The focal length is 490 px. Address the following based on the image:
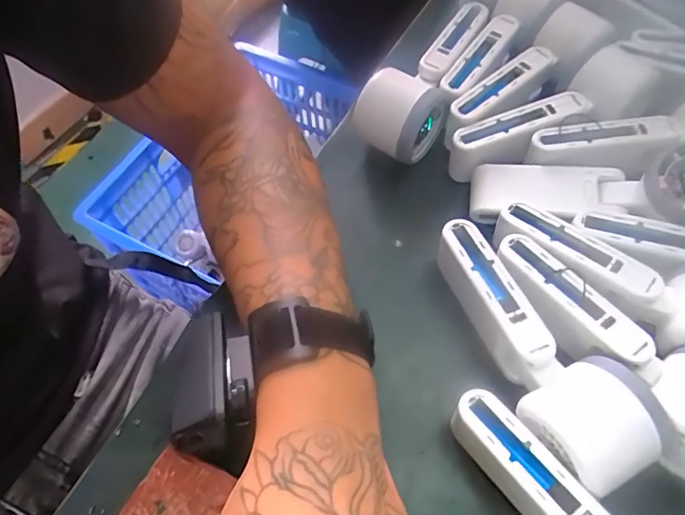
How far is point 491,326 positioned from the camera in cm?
29.7

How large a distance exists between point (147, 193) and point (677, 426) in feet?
2.720

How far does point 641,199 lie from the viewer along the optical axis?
32.4cm

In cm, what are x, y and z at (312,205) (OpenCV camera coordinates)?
(-1.8, -3.1, 29.7)

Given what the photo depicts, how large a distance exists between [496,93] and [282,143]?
6.57 inches

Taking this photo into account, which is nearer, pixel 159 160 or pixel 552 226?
pixel 552 226

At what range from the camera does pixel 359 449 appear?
21.4 cm

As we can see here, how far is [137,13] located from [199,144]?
7.9cm

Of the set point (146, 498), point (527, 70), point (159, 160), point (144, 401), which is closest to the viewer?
point (146, 498)

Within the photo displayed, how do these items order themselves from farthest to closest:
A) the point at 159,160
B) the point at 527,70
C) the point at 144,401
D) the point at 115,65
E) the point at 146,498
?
the point at 159,160
the point at 527,70
the point at 144,401
the point at 115,65
the point at 146,498

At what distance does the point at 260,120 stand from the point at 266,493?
21.9 cm

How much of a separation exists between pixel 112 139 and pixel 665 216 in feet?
4.261

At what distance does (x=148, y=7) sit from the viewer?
0.269 meters

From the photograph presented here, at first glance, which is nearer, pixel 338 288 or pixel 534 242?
pixel 338 288

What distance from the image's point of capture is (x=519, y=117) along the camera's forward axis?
1.181ft

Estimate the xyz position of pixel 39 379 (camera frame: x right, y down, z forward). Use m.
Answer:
(-0.220, 0.089, 0.359)

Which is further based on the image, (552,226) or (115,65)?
(552,226)

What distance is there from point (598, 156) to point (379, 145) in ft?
0.523

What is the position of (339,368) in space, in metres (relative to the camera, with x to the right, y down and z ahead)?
(-0.001, 0.052, 0.230)

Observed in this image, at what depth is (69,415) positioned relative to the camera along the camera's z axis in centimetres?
39.3

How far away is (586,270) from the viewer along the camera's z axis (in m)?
0.298

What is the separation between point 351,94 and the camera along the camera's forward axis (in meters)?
0.833

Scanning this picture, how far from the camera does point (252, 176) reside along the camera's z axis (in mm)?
296
